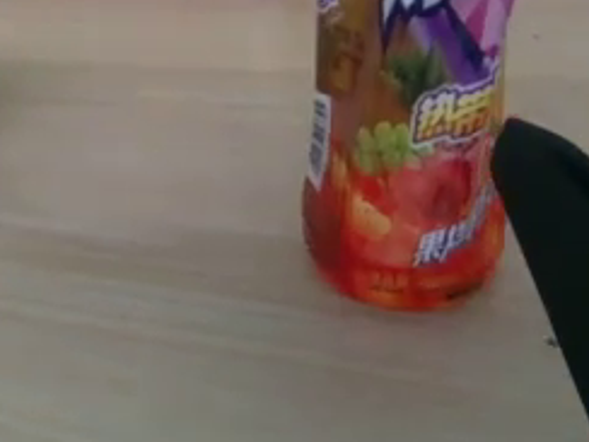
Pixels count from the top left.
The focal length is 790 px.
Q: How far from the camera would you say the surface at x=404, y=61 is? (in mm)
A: 217 mm
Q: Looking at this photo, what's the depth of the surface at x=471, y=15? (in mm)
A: 212 mm
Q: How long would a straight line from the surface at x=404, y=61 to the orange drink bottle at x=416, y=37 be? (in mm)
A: 7 mm
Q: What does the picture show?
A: A red and orange bottle with fruit and Chinese writing on its label stands on a pale wood-look surface, with a black gripper finger at the right.
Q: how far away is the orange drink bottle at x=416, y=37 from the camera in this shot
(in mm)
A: 212 mm
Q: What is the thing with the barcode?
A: It's a bottle, probably of a fruit drink.
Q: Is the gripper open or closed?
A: I can't tell, because only one side of the gripper is in view.
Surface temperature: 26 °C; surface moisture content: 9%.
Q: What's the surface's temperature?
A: The surface is at 26 °C.
